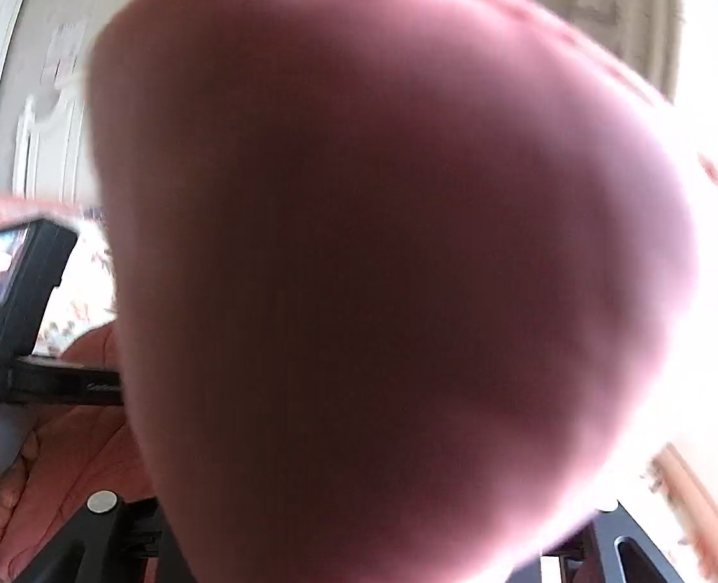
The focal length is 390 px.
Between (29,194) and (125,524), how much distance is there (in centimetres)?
211.5

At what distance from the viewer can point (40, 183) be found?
1362 millimetres

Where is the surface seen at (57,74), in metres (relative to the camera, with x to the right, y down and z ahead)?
(-1.390, -1.037, 1.225)

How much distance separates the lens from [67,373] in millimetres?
145

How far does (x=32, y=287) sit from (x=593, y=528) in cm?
22.4

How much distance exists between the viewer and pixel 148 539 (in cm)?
5.9

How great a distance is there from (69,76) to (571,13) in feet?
6.577

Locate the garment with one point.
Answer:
[403,277]

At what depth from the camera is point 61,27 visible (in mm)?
1168

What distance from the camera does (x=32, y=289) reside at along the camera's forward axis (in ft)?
0.461

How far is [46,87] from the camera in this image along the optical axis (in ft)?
4.074

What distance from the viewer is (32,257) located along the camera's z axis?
14.2cm

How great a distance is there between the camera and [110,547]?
0.167ft

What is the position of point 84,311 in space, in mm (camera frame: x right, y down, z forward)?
(-344, 23, 408)
